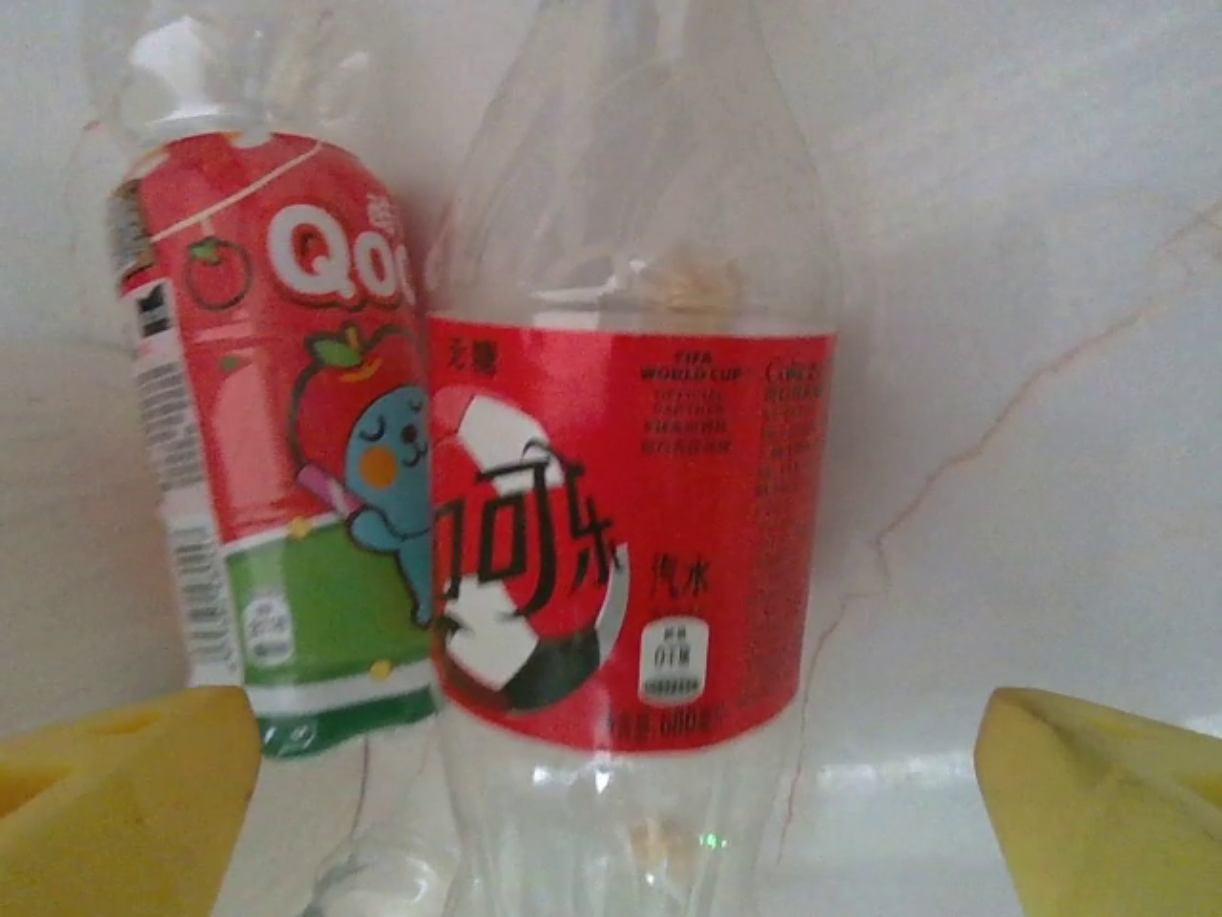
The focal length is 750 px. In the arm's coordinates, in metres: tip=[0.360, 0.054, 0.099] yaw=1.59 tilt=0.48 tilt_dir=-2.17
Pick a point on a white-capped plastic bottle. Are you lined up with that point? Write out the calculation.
White-capped plastic bottle: at (634, 287)
Going straight down, the gripper lands at: (665, 666)
Gap right in the picture ≈ -0.009 m
Gap up in the picture ≈ 0.054 m
Picture right, in the arm's axes = (cos(yaw), sin(yaw)) = (cos(1.59), sin(1.59)) = (-0.019, 1.000)
Picture up, in the arm's axes = (-sin(yaw), cos(yaw)) = (-1.000, -0.019)
Move = gap right · picture right + gap up · picture up = -0.009 · (-0.019, 1.000) + 0.054 · (-1.000, -0.019) = (-0.054, -0.010) m
Target = tip + move = (0.360, 0.054) + (-0.054, -0.010) = (0.306, 0.044) m
Distance to move = √((-0.054)² + (-0.010)²) = 0.055 m
Lined up (within 0.02 m)? 0.055 ≥ 0.02, so no
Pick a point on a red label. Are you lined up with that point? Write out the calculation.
Red label: at (625, 478)
Going straight down, the gripper lands at: (665, 666)
Gap right in the picture ≈ -0.006 m
Gap up in the picture ≈ 0.028 m
Picture right, in the arm's axes = (cos(yaw), sin(yaw)) = (cos(1.59), sin(1.59)) = (-0.019, 1.000)
Picture up, in the arm's axes = (-sin(yaw), cos(yaw)) = (-1.000, -0.019)
Move = gap right · picture right + gap up · picture up = -0.006 · (-0.019, 1.000) + 0.028 · (-1.000, -0.019) = (-0.028, -0.007) m
Target = tip + move = (0.360, 0.054) + (-0.028, -0.007) = (0.332, 0.047) m
Distance to move = √((-0.028)² + (-0.007)²) = 0.029 m
Lined up (within 0.02 m)? 0.029 ≥ 0.02, so no
